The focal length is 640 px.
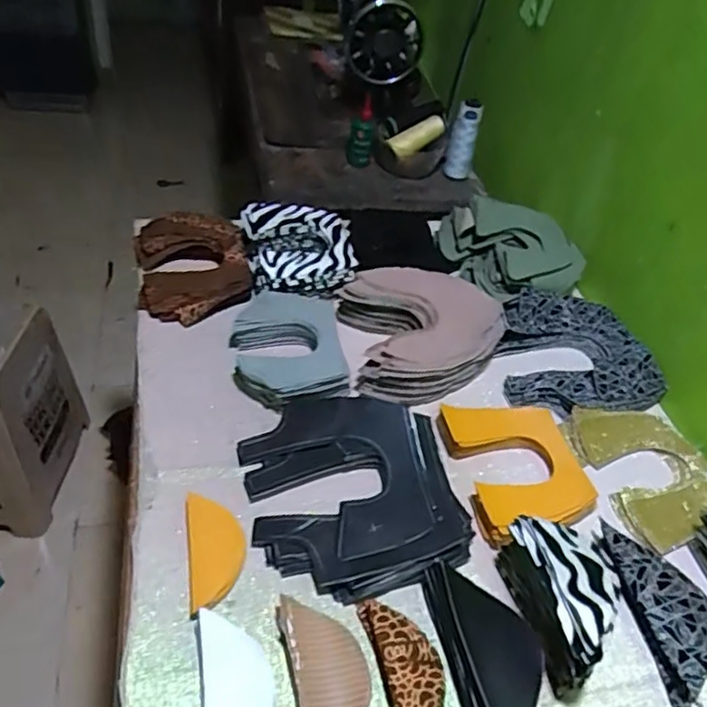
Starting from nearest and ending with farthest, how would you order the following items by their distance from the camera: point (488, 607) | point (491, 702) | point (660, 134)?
point (491, 702), point (488, 607), point (660, 134)

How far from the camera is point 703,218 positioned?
694mm

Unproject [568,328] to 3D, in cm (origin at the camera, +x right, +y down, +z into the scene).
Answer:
(27.1, -3.1, 80.5)

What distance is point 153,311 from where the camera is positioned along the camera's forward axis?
758mm

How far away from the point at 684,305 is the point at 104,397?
1378 mm

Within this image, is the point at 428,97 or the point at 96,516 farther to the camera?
the point at 96,516

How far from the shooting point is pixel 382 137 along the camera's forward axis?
3.506 ft

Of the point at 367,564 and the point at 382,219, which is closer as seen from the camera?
the point at 367,564

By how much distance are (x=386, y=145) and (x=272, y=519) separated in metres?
0.71

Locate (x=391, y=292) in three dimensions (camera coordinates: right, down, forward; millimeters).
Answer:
(46, -74, 777)

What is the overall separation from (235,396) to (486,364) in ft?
0.97

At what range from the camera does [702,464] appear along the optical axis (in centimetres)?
67.7

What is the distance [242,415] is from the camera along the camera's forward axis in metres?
0.67

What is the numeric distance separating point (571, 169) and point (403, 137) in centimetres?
27.9

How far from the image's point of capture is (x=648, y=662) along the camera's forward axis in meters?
0.54

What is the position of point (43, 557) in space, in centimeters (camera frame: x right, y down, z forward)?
(-61.5, 40.5, 126.5)

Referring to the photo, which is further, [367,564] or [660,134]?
[660,134]

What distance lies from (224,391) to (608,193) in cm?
57.2

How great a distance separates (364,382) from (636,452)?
304mm

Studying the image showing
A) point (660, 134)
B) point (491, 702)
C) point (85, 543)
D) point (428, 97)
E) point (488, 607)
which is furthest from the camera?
point (85, 543)

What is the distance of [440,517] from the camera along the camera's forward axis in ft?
1.88

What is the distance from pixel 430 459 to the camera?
62.4 centimetres

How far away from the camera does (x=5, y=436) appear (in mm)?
1140
